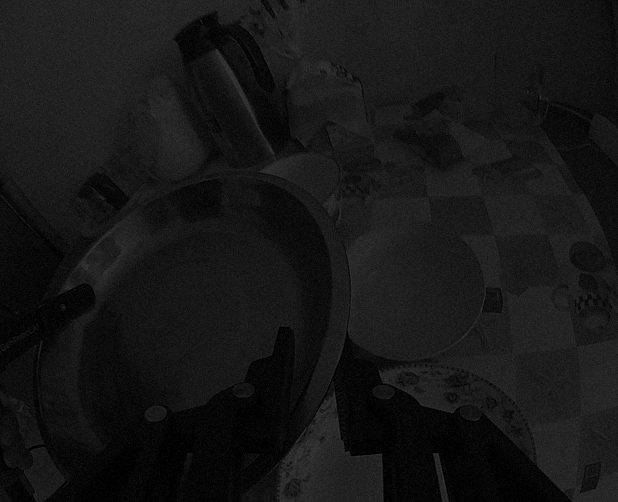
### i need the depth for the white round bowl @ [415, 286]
Roughly 22.2 centimetres

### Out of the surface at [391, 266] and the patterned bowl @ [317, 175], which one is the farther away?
The patterned bowl @ [317, 175]

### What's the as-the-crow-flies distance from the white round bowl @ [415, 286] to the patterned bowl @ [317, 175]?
Roughly 16.9 centimetres

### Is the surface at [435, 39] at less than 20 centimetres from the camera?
No

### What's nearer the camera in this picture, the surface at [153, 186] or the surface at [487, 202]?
The surface at [487, 202]

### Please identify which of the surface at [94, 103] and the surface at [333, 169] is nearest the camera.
The surface at [333, 169]

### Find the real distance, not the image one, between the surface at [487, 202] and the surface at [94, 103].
Roughly 90.5 centimetres

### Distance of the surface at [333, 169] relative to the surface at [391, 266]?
Roughly 12.4 centimetres

